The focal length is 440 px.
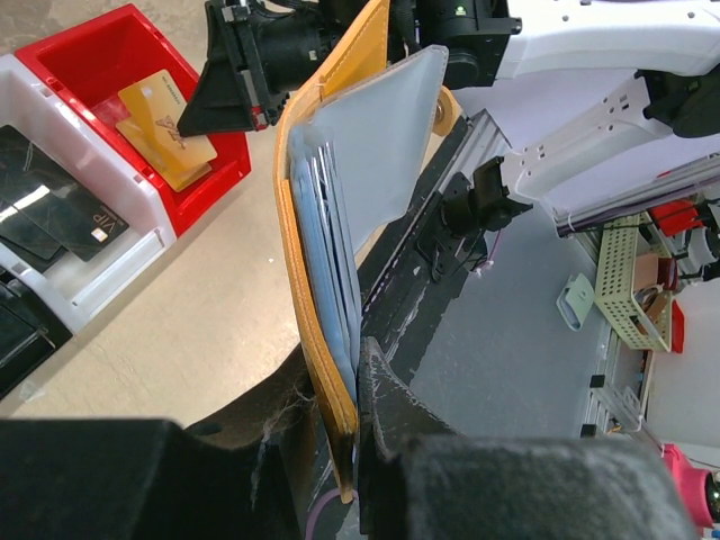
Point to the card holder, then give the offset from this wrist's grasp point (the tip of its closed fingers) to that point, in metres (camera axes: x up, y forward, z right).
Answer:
(326,270), offset (0.026, -0.048, -0.001)

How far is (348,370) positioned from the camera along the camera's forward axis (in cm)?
10.2

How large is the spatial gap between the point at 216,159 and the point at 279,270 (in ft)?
0.469

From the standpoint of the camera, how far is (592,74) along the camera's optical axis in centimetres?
74.8

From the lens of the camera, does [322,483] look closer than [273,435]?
No

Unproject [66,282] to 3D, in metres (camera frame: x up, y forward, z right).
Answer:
(-0.008, 0.372, -0.256)

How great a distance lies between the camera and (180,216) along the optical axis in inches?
16.36

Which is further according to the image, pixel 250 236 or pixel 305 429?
pixel 250 236

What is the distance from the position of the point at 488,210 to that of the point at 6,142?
548 millimetres

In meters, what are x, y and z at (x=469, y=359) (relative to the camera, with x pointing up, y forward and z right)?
(-0.132, 0.674, 0.160)

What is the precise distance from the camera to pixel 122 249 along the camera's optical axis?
0.399 metres

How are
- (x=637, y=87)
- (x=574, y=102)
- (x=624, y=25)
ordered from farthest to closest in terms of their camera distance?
(x=574, y=102) → (x=637, y=87) → (x=624, y=25)

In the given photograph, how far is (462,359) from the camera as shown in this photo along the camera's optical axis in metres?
0.665

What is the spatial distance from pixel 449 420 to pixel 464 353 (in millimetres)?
104

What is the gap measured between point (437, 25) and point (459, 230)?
40.2 centimetres

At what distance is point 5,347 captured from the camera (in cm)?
34.1

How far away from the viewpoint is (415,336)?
0.616 m

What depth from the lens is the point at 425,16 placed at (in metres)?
0.334
